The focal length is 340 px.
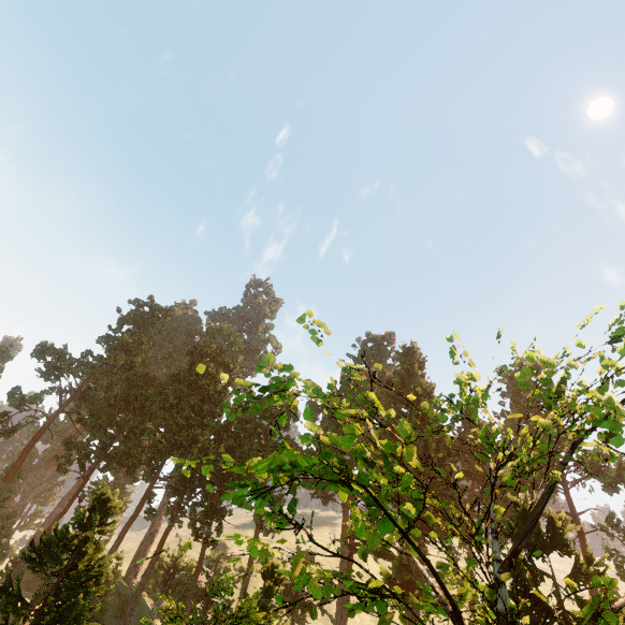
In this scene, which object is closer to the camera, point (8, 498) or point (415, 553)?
point (415, 553)

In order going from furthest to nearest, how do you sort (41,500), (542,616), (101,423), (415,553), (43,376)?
(41,500) > (43,376) > (101,423) > (542,616) > (415,553)

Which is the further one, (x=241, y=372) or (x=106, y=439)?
(x=241, y=372)

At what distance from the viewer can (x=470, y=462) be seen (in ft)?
115

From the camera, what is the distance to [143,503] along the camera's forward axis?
113 ft

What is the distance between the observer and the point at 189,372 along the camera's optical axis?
4138 cm

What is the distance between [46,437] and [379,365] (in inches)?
3481

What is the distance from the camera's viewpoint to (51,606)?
13.3 meters

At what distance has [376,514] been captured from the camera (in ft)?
19.6

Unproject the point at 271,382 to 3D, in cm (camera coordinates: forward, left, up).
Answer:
(4946, 603, -1034)

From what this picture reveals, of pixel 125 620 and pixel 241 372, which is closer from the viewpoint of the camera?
pixel 125 620

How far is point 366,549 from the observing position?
6377 millimetres

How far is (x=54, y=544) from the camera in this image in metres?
14.4

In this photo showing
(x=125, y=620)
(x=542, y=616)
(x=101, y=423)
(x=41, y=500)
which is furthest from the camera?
(x=41, y=500)

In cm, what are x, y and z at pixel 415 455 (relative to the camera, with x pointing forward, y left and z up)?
(578, -170, -241)

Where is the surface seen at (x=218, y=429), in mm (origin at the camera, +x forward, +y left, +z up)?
(40054, 11051, -13799)

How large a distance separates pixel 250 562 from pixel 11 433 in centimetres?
2887

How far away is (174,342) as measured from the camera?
202ft

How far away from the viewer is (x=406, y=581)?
27862 mm

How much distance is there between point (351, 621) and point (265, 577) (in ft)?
107

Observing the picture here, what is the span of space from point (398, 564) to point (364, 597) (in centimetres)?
2686

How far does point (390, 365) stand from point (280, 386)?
5380 centimetres

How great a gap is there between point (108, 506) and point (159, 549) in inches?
945
